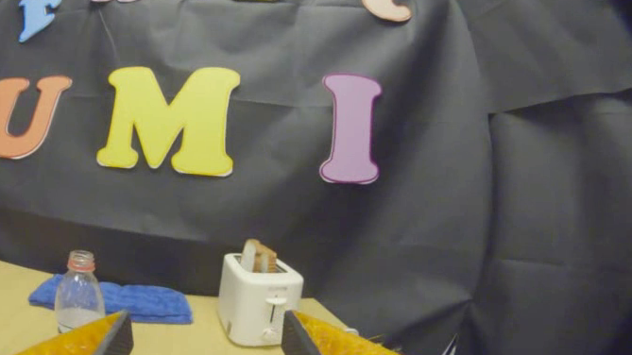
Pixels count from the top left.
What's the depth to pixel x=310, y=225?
Estimated at 0.732 m.

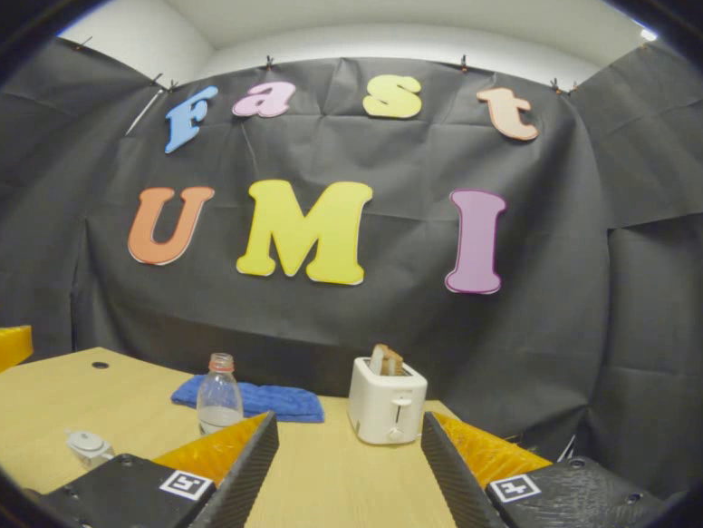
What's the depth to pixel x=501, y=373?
Estimated at 0.633 m.

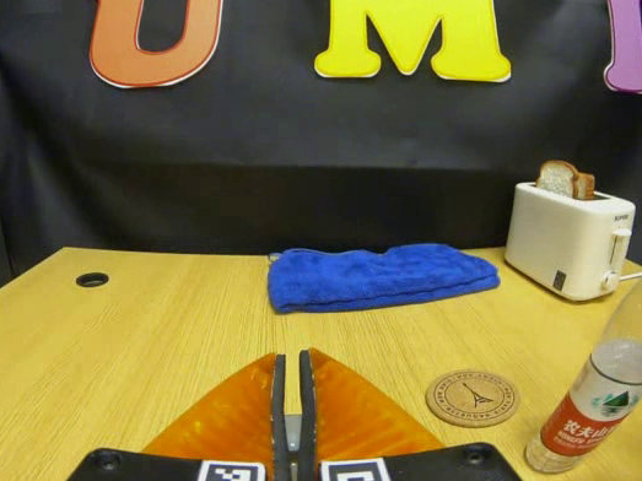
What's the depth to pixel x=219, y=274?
Estimated at 0.599 m.

